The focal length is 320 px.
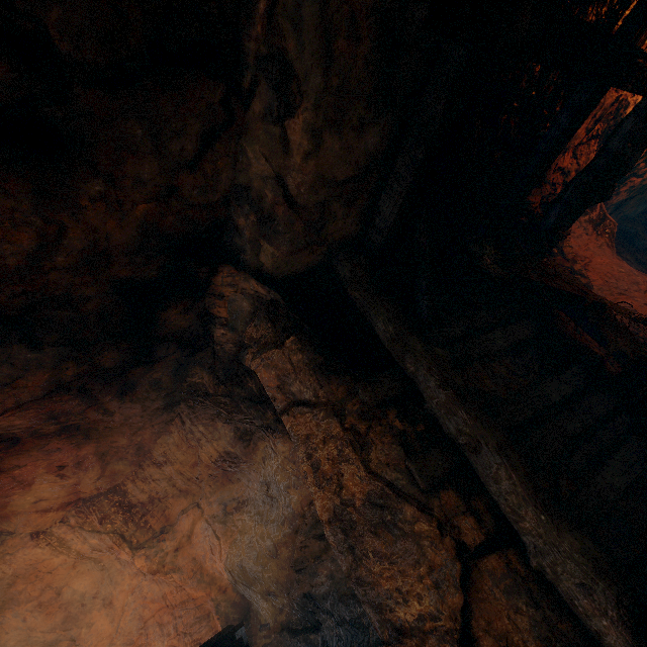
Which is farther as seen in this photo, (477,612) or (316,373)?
(316,373)

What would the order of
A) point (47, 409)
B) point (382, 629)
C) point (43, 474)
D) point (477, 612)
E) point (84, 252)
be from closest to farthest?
1. point (477, 612)
2. point (382, 629)
3. point (84, 252)
4. point (47, 409)
5. point (43, 474)

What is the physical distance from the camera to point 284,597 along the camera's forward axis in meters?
5.27

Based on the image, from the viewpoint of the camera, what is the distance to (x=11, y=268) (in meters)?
2.58

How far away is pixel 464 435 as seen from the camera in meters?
2.35

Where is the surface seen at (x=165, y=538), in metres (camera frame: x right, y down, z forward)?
(-3.32, 4.51, 6.80)

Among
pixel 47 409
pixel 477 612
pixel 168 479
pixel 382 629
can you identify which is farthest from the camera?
pixel 168 479

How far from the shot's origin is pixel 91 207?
101 inches

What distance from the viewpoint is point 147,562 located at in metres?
6.45

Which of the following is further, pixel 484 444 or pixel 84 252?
pixel 84 252

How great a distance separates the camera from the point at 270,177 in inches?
113

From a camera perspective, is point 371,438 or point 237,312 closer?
point 371,438

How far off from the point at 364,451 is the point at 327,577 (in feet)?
11.9

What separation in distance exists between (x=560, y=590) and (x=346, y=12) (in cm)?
381

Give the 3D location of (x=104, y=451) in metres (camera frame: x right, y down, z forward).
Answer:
(-3.73, 2.18, 5.52)

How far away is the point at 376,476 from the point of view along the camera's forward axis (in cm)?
262

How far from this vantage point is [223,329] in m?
4.33

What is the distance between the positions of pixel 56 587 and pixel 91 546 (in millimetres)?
1260

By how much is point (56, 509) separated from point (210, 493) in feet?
9.24

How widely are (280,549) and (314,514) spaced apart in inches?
37.3

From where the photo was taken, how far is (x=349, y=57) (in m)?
2.21

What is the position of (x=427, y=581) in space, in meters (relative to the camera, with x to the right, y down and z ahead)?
(0.73, 1.81, 2.27)

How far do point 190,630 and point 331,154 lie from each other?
8923mm
